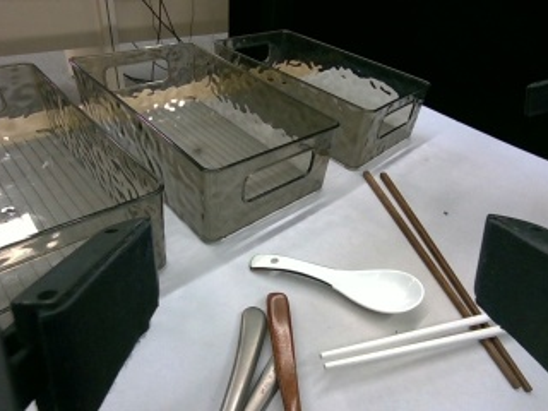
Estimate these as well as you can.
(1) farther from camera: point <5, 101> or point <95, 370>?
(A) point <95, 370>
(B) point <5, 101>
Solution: B
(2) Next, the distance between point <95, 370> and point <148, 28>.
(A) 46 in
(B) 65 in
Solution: A
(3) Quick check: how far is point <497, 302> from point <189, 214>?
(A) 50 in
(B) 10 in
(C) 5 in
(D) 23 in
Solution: B
